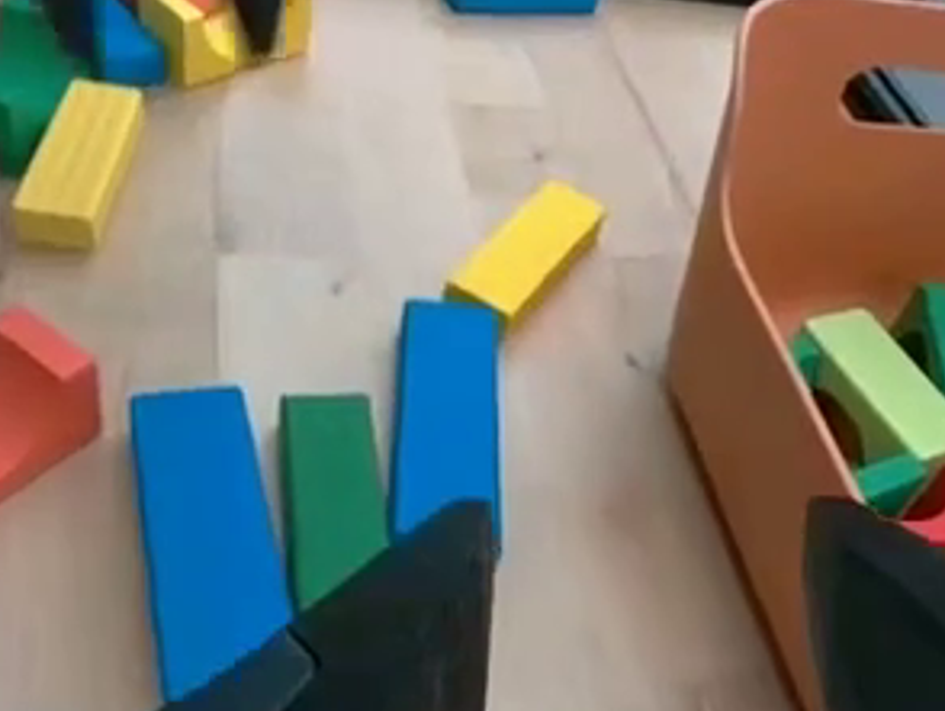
Question: From this photo, how wide is the yellow block at (x=75, y=175)? [centimeters] Answer in JSON.
Answer: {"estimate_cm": 2.7}

